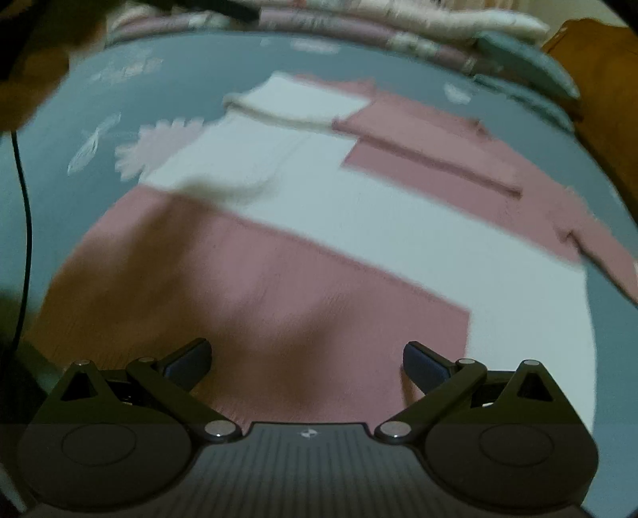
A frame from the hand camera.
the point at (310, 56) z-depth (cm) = 54.8
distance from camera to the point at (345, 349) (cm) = 16.1
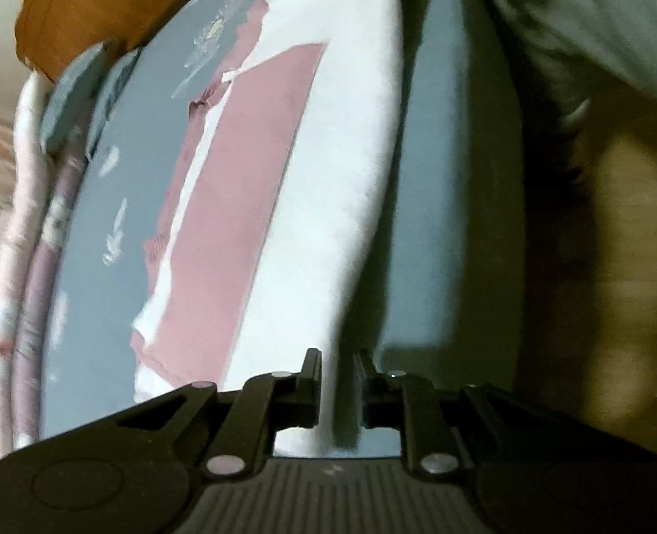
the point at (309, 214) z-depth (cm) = 22.6
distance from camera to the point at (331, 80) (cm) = 25.0
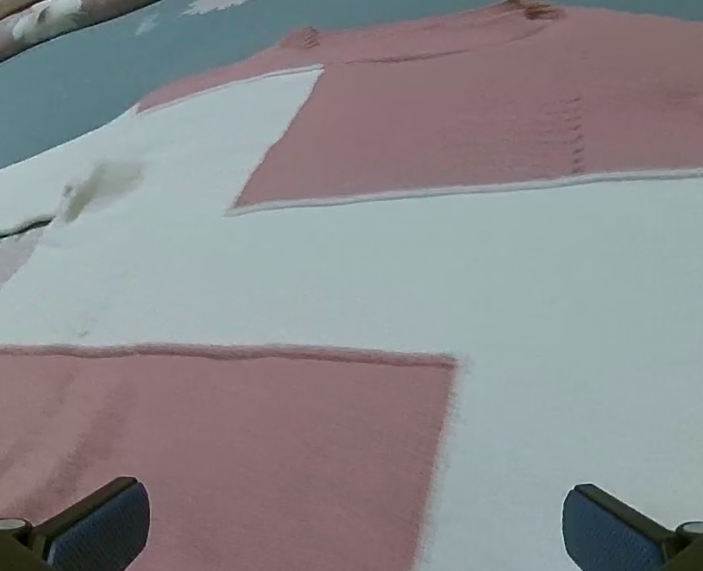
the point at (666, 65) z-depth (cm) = 34.7
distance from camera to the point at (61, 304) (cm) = 33.2
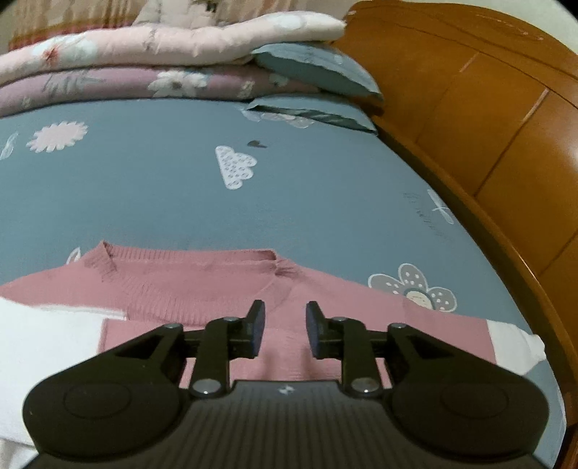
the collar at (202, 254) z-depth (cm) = 28.9
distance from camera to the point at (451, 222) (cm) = 55.2
